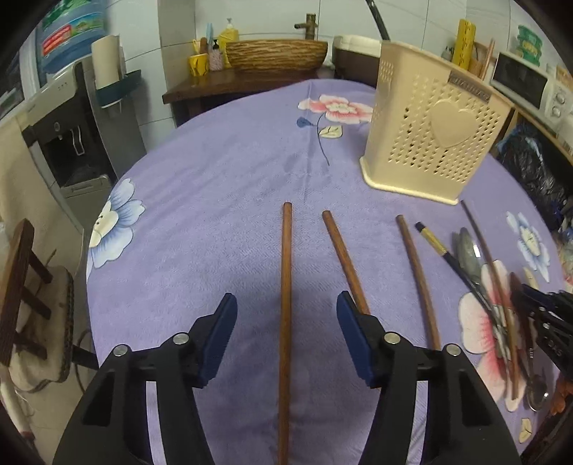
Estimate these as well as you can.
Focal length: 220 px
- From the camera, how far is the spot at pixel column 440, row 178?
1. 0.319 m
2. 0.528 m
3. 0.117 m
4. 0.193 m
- 4
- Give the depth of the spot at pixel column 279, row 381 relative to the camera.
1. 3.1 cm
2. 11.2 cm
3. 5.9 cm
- 2
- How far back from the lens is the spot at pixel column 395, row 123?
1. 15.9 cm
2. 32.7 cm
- 1
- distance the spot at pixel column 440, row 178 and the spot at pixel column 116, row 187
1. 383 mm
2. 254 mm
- 1
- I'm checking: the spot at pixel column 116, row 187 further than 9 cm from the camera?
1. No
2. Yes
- 2
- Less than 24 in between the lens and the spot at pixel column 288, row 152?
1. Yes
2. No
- 1
